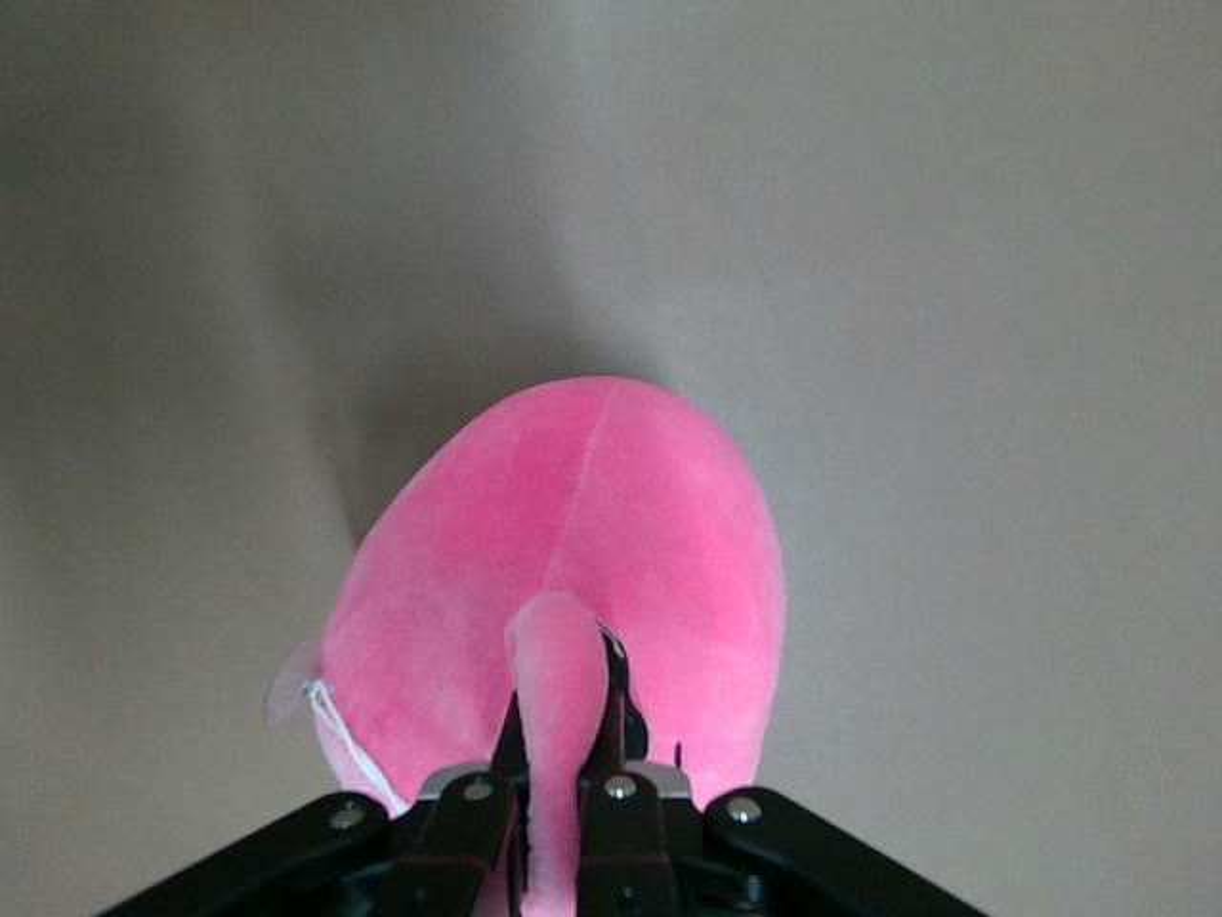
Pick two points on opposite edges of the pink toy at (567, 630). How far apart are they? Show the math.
Physical size ≈ 12.6 cm
Endpoints: (390, 507), (757, 762)
Apparent size = √((757 − 390)² + (762 − 507)²) = 447 px
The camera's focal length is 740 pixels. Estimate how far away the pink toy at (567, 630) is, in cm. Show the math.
Depth = focal length × physical size ÷ apparent size = 740 × 12.6 ÷ 447 = 20.9 cm
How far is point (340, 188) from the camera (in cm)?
35.0
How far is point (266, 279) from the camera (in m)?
0.351
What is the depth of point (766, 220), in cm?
35.7
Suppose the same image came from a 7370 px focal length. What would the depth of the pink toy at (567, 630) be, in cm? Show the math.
Depth = focal length × physical size ÷ apparent size = 7370 × 12.6 ÷ 447 = 207.7 cm
